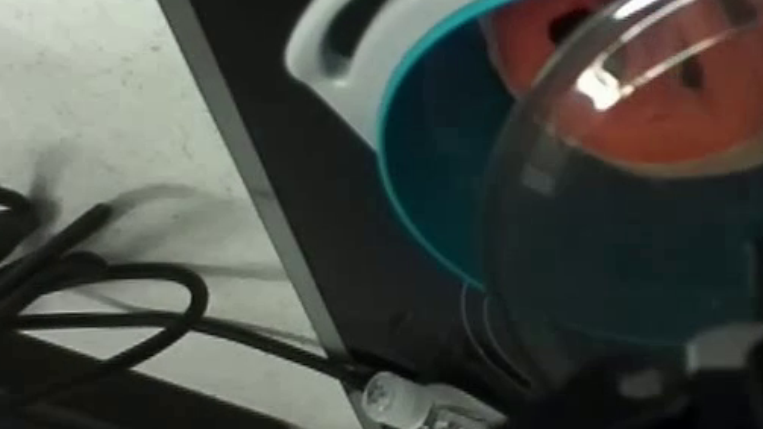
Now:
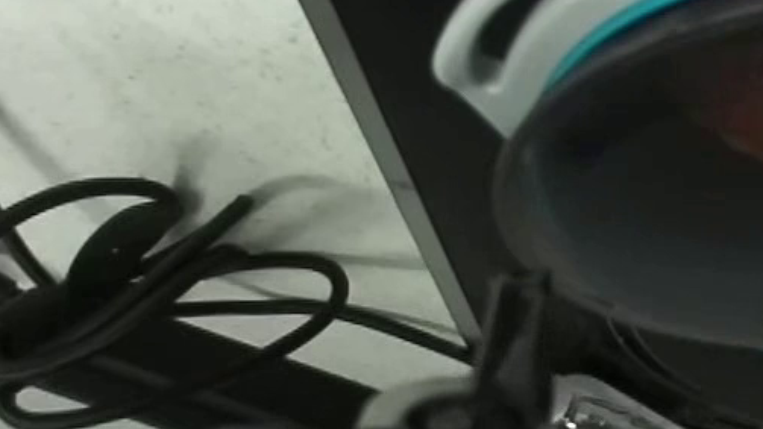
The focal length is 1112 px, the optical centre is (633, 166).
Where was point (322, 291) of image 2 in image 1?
[179, 303]
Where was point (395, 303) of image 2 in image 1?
[254, 315]
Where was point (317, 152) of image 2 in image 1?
[178, 161]
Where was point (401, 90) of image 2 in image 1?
[262, 98]
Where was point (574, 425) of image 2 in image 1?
out of view
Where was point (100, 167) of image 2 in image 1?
out of view
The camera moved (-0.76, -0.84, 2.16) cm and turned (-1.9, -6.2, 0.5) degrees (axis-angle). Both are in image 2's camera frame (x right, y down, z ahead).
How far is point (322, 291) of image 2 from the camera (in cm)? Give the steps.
Same point in image 1: (179, 303)
Lens distortion: small
Corrected for the turn = (179, 303) rotated by (1.9, 6.2, -0.5) degrees = (316, 265)
Shift in y = 265 − 291 = -26 px
Pixels from centre = 265 − 166 = 99 px
Depth = (focal length × move down − pixels from centre × move ahead) / shift = (1112 × (-0.84) − 99 × 2.16) / (-26) = (-934.08 − 213.84) / (-26) = -1147.92 / (-26) = 44.2 cm
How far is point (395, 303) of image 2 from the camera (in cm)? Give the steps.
Same point in image 1: (254, 315)
Lens distortion: small
Corrected for the turn = (254, 315) rotated by (1.9, 6.2, -0.5) degrees = (386, 276)
Shift in y = 276 − 303 = -27 px
Pixels from centre = 276 − 166 = 110 px
Depth = (focal length × move down − pixels from centre × move ahead) / shift = (1112 × (-0.84) − 110 × 2.16) / (-27) = (-934.08 − 237.6) / (-27) = -1171.68 / (-27) = 43.4 cm
